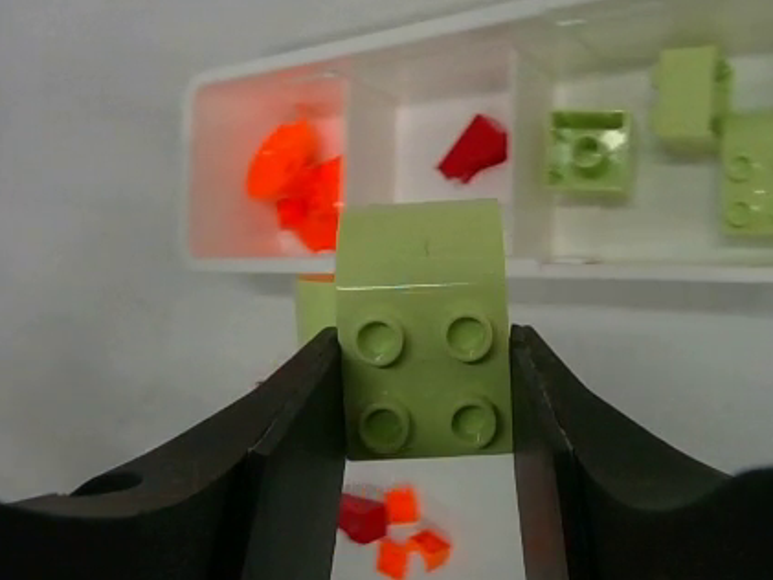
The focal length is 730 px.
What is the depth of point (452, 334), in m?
0.13
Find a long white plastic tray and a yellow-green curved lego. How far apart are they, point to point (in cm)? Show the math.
Long white plastic tray: pixel (390, 96), depth ≈ 35.0 cm
Yellow-green curved lego: pixel (423, 323), depth ≈ 13.3 cm
Offset across the image ≈ 9.1 cm
Depth offset = 35.0 - 13.3 = 21.7 cm
Total distance = sqrt(offset across the image^2 + depth offset^2) = sqrt(9.1^2 + 21.7^2) = 23.5 cm
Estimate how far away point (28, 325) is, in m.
0.56
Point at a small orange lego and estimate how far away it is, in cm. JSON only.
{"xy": [403, 503], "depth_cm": 35.1}
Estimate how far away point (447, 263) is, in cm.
13.6
